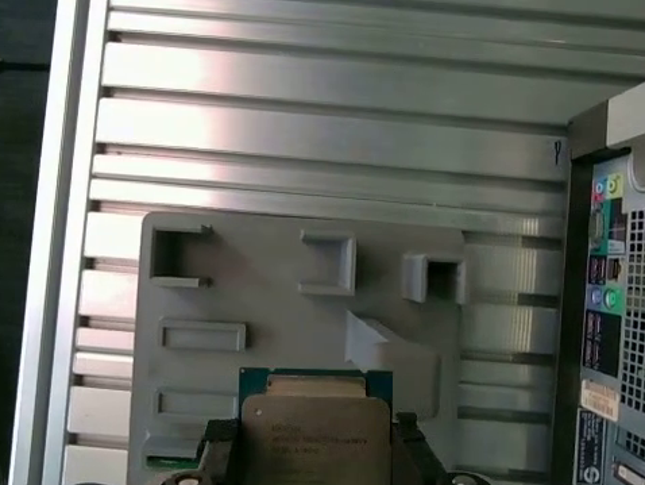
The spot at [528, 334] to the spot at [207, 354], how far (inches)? 8.6 inches
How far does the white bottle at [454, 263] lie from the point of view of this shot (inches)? Can't see any white bottle
